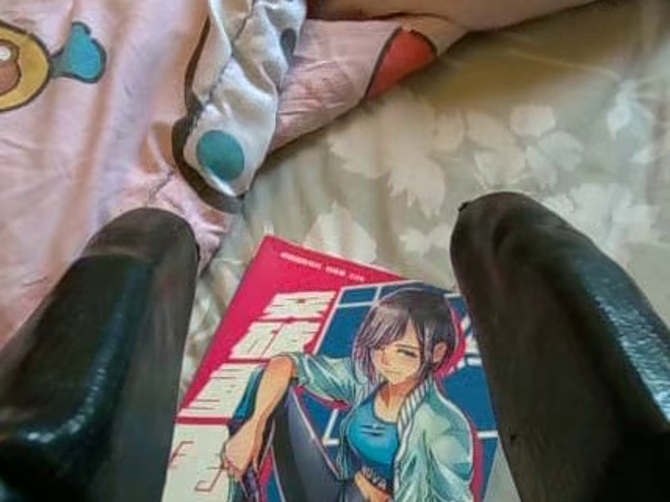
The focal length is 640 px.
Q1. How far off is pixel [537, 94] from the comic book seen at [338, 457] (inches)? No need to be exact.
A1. 10

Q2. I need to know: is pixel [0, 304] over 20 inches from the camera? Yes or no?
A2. no

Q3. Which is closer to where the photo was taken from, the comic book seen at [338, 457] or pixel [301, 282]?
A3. comic book seen at [338, 457]

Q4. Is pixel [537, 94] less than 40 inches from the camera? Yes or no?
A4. yes

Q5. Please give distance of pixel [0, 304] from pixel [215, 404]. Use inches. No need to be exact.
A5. 4

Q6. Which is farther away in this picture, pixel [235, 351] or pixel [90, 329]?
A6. pixel [235, 351]

